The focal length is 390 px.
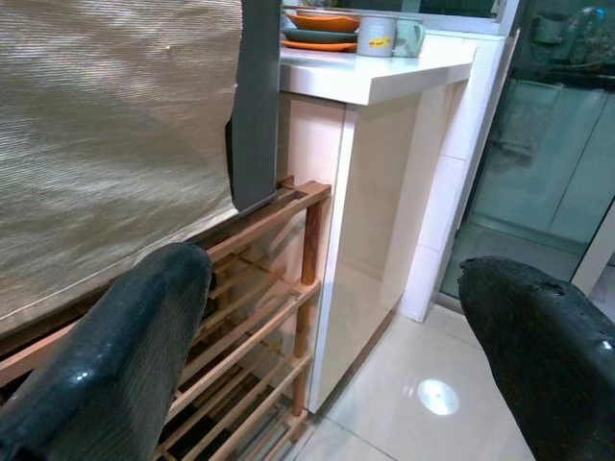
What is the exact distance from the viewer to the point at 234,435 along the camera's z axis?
63.7 cm

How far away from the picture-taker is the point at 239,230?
0.460 metres

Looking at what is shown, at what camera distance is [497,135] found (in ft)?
3.527

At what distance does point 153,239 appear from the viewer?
13.75 inches

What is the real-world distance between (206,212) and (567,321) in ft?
1.202

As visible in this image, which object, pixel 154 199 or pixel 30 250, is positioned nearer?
pixel 30 250

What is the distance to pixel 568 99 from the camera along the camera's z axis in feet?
3.172

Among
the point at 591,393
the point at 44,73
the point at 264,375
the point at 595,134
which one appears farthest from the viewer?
the point at 595,134

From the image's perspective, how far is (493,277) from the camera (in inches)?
3.37

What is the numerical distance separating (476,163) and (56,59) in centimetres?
100.9

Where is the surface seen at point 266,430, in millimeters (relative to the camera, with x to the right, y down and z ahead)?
(-91, 446, 841)

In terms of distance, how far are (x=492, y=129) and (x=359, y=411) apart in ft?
2.708

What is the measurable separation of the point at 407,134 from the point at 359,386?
649mm

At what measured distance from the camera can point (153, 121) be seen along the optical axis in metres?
0.311

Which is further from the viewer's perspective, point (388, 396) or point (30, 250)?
point (388, 396)

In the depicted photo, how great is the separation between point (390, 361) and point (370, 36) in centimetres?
83.6

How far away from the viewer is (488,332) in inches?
3.47

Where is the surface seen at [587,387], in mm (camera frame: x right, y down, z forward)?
(43, 25, 61)

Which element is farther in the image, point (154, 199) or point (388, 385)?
point (388, 385)

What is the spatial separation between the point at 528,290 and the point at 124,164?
30.4cm

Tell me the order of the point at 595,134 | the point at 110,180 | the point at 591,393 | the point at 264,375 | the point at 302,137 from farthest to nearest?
the point at 595,134 → the point at 264,375 → the point at 302,137 → the point at 110,180 → the point at 591,393

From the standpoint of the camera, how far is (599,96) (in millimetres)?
936

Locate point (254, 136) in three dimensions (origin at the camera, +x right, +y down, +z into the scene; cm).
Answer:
(-6.2, -10.0, 44.2)
